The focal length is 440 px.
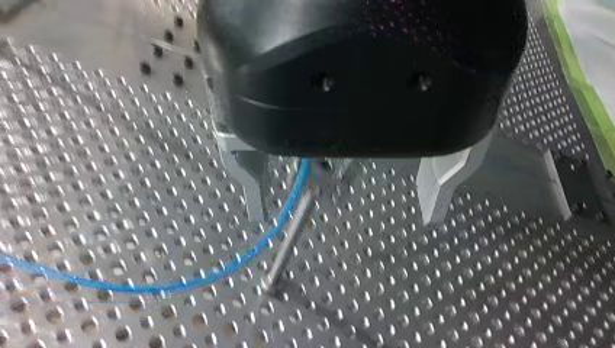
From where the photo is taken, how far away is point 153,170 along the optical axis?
1.130ft

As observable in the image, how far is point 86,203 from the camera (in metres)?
0.31

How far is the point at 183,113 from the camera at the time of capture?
1.288ft

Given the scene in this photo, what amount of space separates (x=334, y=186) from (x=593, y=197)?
31.1 centimetres

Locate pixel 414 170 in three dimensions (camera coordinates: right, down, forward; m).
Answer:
(0.102, -0.013, 0.437)

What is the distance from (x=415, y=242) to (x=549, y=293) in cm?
12.5

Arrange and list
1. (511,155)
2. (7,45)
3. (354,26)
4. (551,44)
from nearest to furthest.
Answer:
(354,26)
(7,45)
(511,155)
(551,44)

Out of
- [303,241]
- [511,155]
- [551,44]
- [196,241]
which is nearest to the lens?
[196,241]

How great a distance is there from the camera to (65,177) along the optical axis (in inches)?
12.50

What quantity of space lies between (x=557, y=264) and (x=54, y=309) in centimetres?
40.9

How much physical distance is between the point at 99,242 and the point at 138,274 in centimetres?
3.5

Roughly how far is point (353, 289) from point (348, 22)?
0.28m

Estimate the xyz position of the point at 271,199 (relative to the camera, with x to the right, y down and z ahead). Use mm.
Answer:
(-32, 13, 360)

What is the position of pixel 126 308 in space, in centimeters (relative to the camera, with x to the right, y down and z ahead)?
(-11.4, 7.7, 27.4)

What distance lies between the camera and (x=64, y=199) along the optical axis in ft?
1.01

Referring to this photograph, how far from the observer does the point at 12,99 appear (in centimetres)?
34.7

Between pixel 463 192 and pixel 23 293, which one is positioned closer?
pixel 23 293

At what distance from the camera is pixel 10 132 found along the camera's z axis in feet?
1.07

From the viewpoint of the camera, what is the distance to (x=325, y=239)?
35.0 cm

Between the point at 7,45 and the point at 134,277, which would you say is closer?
the point at 134,277

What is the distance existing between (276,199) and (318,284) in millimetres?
80

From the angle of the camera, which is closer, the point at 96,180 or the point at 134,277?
the point at 134,277

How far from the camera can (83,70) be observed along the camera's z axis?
1.279 ft
